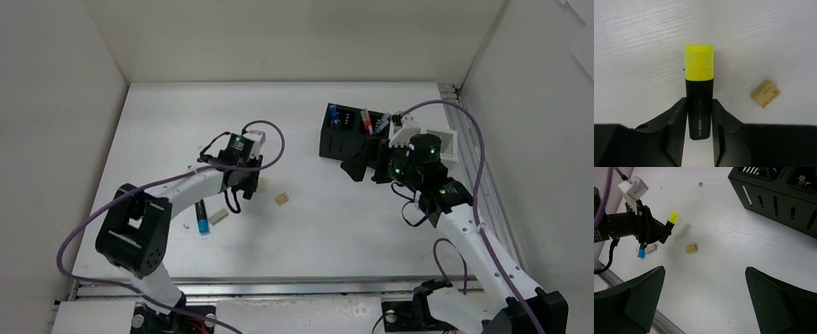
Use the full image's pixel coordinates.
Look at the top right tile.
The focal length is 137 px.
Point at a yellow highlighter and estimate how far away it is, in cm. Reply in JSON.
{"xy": [699, 66], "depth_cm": 11.9}
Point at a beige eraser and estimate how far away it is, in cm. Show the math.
Position in the image: (765, 93)
Opposite edges: (756, 101), (775, 84)
Size in the image = √((775 − 756)² + (101 − 84)²) = 25 px
Actual size ≈ 3.3 cm
Depth = focal length × actual size / size in the image = 137 × 3.3 / 25 = 18.1 cm
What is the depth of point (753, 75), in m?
0.18
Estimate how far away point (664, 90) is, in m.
0.18
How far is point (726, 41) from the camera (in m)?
0.17
